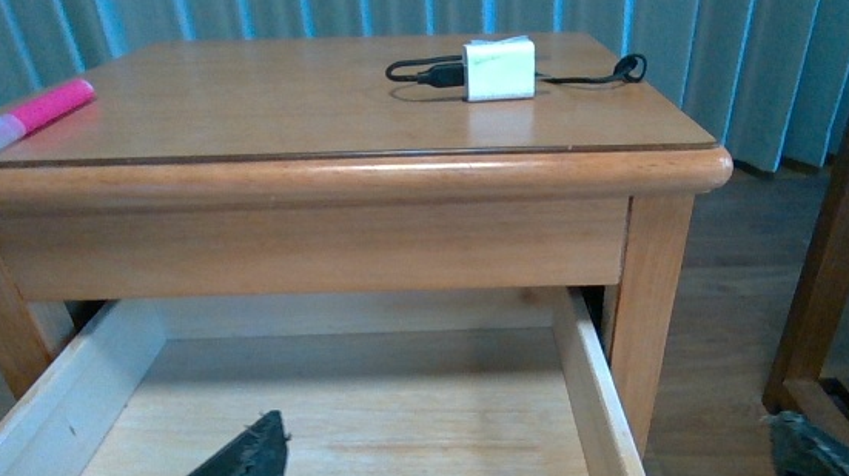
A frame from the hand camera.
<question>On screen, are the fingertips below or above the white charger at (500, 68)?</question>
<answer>below</answer>
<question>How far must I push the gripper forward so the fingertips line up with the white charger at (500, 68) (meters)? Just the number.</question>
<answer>0.366</answer>
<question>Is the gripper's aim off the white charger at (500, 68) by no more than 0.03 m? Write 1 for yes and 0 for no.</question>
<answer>1</answer>
